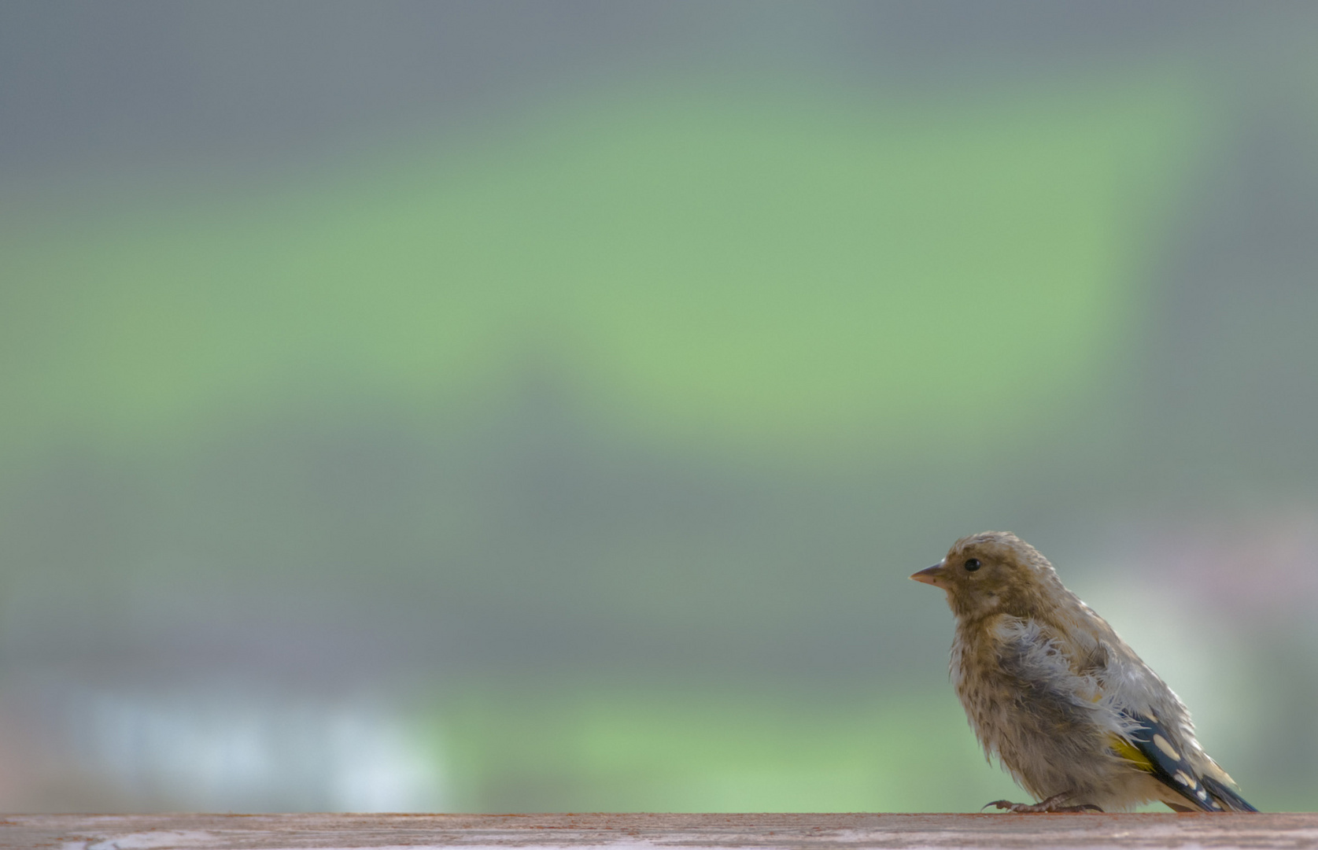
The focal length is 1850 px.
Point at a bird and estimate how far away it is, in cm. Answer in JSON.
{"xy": [1066, 692], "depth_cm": 50.0}
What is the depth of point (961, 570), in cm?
55.2
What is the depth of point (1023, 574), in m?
0.54
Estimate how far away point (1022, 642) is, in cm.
51.7
